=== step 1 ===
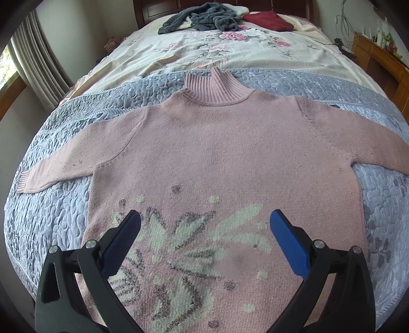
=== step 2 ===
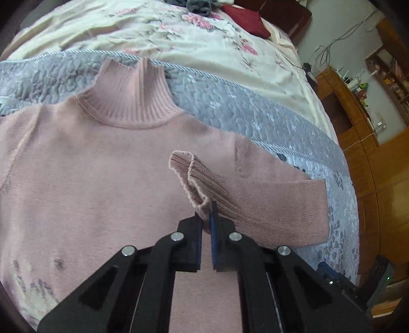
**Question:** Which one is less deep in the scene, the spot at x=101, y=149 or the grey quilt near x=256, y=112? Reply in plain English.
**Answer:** The spot at x=101, y=149 is nearer the lens.

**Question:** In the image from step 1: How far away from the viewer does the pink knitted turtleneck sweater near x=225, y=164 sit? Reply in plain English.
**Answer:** Estimated at 0.236 meters.

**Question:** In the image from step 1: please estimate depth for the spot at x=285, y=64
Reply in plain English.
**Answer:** It's roughly 0.389 meters from the lens.

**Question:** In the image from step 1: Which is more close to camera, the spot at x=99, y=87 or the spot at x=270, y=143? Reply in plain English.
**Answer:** That would be the spot at x=270, y=143.

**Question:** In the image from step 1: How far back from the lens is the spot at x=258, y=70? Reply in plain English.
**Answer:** Roughly 0.393 meters from the viewpoint.

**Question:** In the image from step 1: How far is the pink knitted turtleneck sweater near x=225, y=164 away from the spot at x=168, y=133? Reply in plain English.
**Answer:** Approximately 0.131 meters.

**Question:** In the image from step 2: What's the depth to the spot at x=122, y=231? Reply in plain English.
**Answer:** 0.148 meters or so.

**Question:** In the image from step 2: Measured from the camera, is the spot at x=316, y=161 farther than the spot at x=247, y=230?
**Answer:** yes

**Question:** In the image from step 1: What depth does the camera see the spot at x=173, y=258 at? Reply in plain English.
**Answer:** Approximately 0.159 meters.

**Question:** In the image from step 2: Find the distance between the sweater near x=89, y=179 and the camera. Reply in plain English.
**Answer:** Around 0.153 meters.

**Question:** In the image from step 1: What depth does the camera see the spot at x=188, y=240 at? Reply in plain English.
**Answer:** 0.175 meters.

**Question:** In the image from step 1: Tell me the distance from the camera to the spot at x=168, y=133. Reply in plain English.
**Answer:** 0.292 meters.

